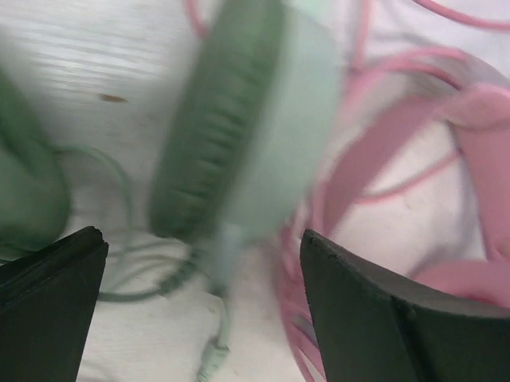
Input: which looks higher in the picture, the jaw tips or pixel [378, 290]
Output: the jaw tips
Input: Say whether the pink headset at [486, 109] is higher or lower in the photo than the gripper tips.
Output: higher
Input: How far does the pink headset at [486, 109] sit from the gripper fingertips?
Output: about 7.1 inches
